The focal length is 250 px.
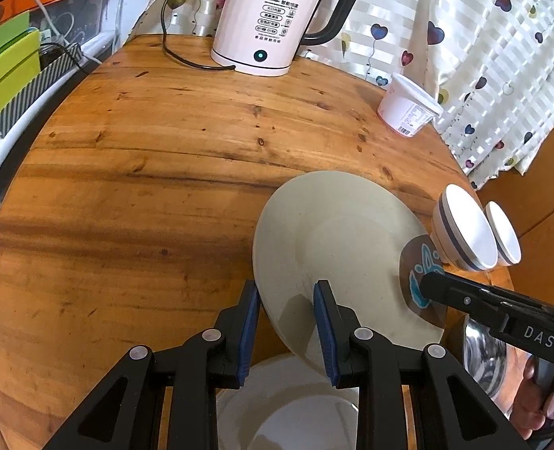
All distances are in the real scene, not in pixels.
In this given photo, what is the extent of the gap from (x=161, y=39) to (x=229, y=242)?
0.464 meters

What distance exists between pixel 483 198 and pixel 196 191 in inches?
47.06

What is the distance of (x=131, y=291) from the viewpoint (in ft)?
0.459

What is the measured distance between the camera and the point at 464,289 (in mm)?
118

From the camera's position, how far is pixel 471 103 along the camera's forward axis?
0.597 meters

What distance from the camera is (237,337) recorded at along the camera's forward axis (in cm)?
7.9

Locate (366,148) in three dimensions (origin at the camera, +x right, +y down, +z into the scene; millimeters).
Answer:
(126, -109, 318)

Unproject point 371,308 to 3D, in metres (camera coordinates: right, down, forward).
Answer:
(0.059, 0.052, 0.138)

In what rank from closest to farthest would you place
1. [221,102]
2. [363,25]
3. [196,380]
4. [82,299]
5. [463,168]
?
[196,380] → [82,299] → [221,102] → [363,25] → [463,168]

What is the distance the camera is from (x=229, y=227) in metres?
0.189

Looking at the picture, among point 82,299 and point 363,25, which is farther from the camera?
point 363,25

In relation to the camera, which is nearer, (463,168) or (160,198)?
(160,198)

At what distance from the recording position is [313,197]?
0.165 meters

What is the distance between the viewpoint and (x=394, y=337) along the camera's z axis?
12.7cm

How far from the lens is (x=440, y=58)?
39.4cm

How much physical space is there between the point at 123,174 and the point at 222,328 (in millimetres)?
170

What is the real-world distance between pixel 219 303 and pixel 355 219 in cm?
11.3

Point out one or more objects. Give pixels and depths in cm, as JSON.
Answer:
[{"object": "white kettle", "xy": [270, 27], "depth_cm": 26.7}, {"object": "beige plate", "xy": [338, 245], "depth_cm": 15.6}, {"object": "white plate", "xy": [286, 408], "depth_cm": 11.0}, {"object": "wooden table", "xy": [127, 198], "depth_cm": 17.1}, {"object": "yogurt tub", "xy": [409, 108], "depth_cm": 34.1}]
